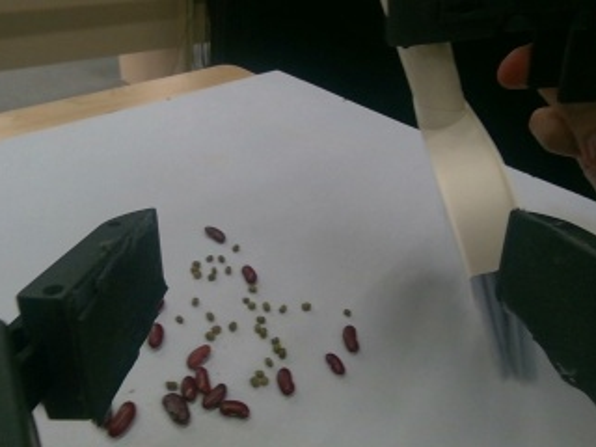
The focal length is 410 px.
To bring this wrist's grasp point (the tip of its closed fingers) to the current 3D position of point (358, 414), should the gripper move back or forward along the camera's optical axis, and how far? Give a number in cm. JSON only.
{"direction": "forward", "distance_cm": 9.7}

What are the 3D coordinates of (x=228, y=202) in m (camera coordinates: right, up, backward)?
(-0.058, 0.018, -0.335)

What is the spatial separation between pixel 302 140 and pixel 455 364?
0.277m

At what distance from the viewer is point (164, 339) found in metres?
0.226

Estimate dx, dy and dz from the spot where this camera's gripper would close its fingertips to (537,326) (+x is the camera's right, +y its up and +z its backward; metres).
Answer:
(0.043, -0.020, 0.027)

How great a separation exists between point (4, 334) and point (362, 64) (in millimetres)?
1023

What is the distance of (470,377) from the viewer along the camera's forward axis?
0.237m

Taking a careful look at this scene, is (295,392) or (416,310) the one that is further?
(416,310)

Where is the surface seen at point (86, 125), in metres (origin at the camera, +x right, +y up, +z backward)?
(-0.212, 0.098, -0.399)

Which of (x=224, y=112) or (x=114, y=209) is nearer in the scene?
(x=114, y=209)

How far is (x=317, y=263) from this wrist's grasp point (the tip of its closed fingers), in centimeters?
18.3

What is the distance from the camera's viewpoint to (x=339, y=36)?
3.332 feet

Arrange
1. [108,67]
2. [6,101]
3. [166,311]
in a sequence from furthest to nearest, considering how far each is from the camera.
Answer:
[108,67] → [6,101] → [166,311]

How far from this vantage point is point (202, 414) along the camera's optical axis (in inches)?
7.75

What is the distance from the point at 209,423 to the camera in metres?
0.194

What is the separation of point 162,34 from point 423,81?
5.596ft

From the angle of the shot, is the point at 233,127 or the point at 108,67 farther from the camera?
the point at 108,67

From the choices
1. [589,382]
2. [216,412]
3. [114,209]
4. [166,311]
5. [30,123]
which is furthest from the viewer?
[30,123]

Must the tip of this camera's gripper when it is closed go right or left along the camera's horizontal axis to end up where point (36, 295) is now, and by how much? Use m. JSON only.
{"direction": "left", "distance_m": 0.049}

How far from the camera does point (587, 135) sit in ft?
0.584

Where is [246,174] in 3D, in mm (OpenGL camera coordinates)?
(-47, 45, -371)

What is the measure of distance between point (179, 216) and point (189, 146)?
112 mm

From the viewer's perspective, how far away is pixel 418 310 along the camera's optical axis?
272 mm

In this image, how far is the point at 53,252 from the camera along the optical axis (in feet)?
0.863

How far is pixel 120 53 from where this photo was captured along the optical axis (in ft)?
5.026
